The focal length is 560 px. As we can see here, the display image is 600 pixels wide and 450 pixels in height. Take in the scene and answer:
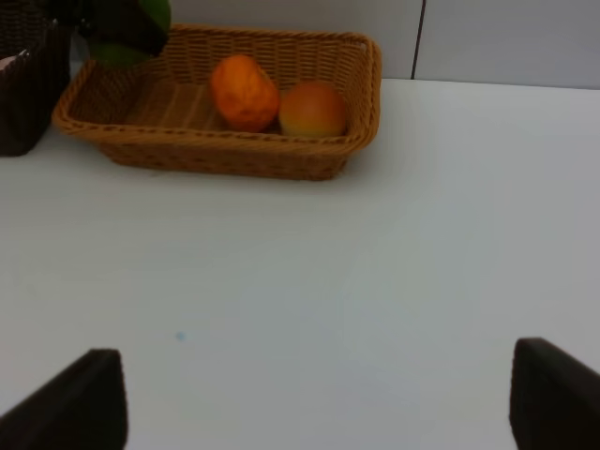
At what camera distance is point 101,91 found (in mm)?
536

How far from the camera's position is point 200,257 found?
1.453ft

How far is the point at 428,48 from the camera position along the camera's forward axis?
23.12 inches

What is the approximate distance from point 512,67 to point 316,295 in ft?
1.140

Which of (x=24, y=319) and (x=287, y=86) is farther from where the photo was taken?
(x=287, y=86)

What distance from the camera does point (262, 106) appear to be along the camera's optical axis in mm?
508

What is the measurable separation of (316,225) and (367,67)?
172mm

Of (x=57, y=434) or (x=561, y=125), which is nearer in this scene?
(x=57, y=434)

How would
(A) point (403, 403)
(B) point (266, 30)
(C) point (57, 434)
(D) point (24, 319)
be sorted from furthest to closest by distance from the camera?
(B) point (266, 30) > (D) point (24, 319) > (A) point (403, 403) > (C) point (57, 434)

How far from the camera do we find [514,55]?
581 mm

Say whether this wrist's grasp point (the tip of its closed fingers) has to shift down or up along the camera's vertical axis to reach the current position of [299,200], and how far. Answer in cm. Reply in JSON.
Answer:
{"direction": "up", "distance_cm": 5.5}

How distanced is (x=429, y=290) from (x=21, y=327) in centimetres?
29.3

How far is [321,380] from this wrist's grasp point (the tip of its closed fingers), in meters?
0.258

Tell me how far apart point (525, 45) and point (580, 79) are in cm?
7.3

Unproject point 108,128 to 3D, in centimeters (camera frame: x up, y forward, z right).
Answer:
(8.2, 46.7, -15.6)

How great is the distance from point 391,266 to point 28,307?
26.9 cm

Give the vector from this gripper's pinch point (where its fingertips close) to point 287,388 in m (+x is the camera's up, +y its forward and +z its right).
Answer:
(-0.072, 0.245, -0.011)

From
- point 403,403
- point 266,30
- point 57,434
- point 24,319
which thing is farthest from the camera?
point 266,30

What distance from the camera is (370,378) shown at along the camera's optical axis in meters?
0.368

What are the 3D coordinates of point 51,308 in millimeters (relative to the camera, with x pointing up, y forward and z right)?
(-58, 412, -179)

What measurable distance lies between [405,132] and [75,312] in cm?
33.5

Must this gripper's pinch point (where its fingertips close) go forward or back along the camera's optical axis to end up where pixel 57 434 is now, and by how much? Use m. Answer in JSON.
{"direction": "back", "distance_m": 0.024}

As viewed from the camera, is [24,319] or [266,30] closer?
[24,319]

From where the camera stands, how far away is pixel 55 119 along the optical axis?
474 millimetres

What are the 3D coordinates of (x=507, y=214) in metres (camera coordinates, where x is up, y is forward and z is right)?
(0.012, 0.467, 0.172)

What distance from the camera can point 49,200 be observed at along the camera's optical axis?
491 millimetres

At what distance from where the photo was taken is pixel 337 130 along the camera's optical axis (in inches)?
19.69
